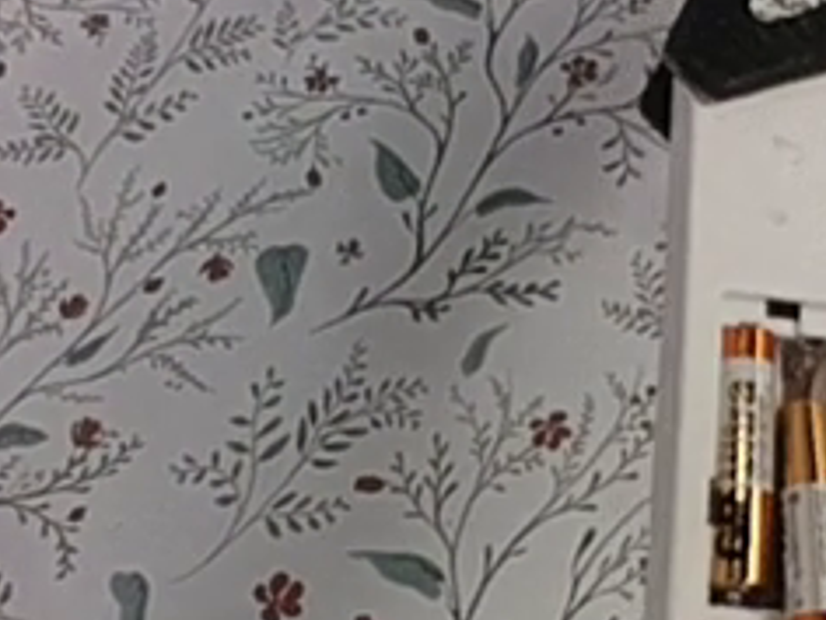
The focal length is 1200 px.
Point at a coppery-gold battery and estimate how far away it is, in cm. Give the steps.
Pixel: (747, 492)
Opposite edges: (745, 324), (745, 604)
Apparent size = 604 − 324 = 280 px
Physical size ≈ 4.5 cm
Depth = focal length × physical size ÷ apparent size = 1200 × 4.5 ÷ 280 = 19.3 cm
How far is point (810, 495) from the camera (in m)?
0.187
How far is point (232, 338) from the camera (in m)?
0.410
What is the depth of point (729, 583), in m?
0.183
